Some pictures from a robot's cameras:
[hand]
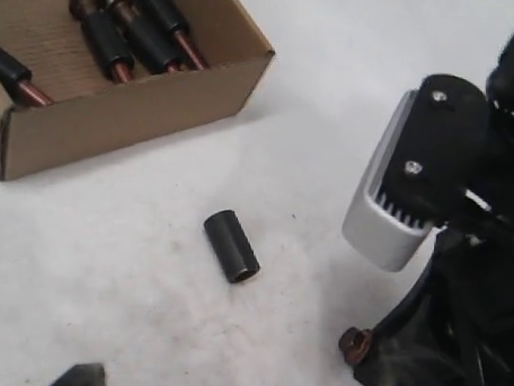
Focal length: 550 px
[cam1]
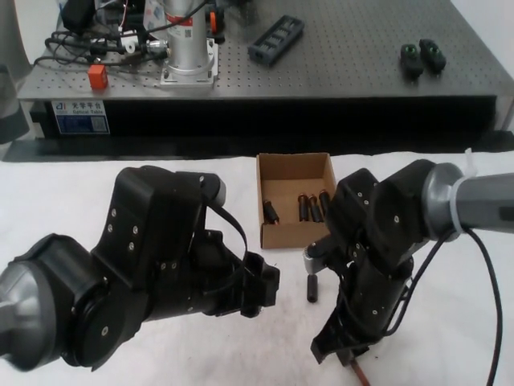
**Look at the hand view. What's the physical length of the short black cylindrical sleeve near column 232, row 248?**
about 3.7 cm

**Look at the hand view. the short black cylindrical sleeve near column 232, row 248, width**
about 1.8 cm

